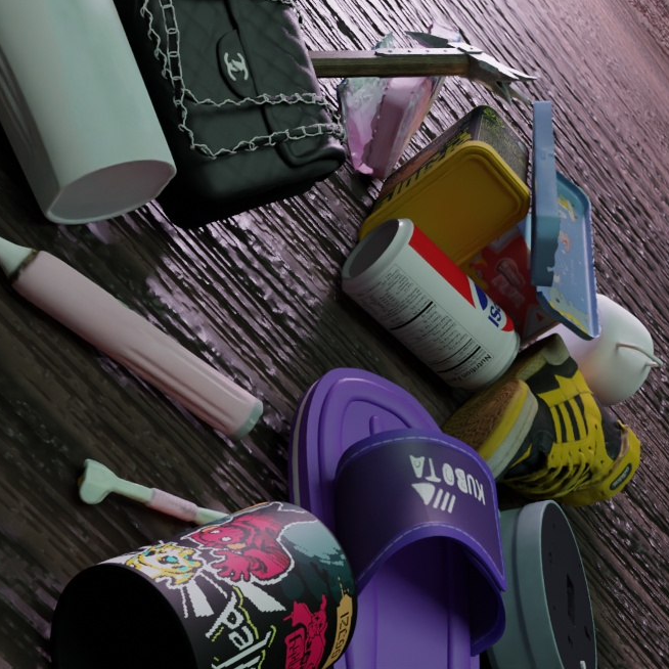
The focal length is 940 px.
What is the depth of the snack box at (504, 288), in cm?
79.8
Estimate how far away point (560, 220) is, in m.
0.741
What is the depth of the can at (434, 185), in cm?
75.2
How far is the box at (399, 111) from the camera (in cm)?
85.5
